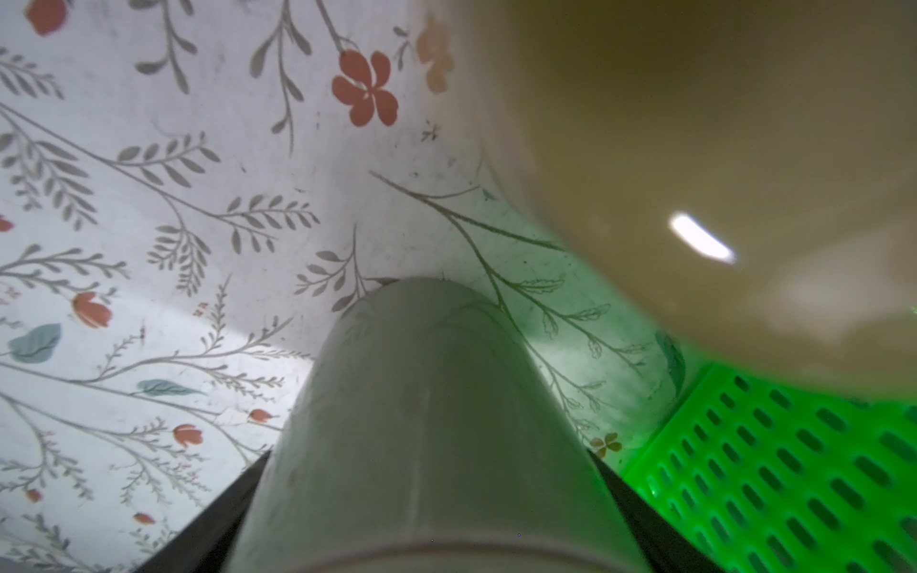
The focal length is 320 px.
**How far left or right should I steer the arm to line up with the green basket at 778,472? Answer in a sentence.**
I need to move sideways to line up with the green basket at 778,472, and the move is 9.8 cm right.

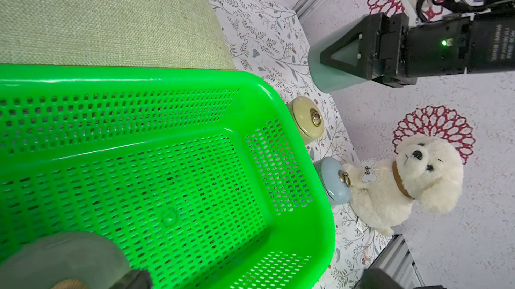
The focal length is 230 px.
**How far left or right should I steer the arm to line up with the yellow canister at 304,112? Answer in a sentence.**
I need to move sideways to line up with the yellow canister at 304,112, and the move is 7.4 cm right.

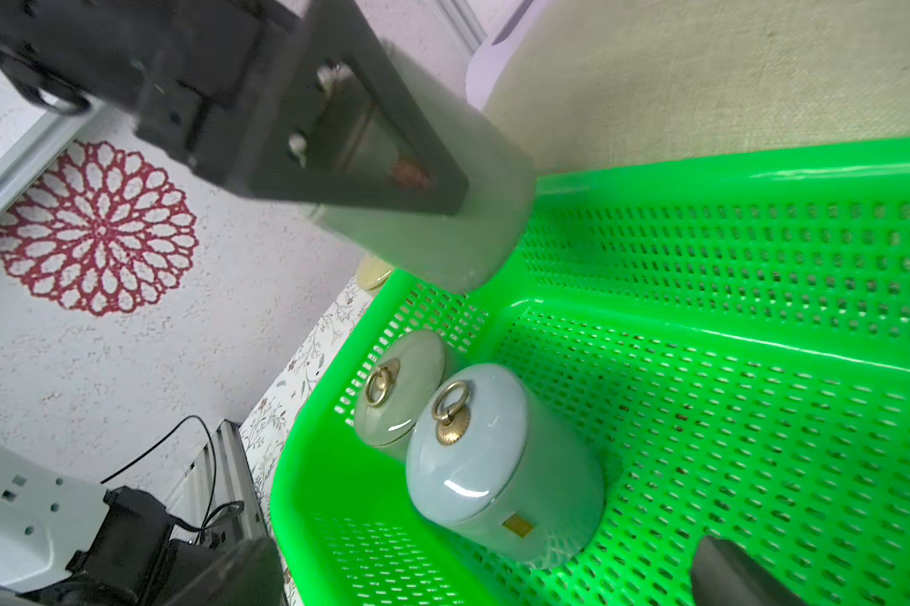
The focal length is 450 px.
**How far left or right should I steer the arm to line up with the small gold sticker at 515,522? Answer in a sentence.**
I need to move sideways to line up with the small gold sticker at 515,522, and the move is 1.3 cm right.

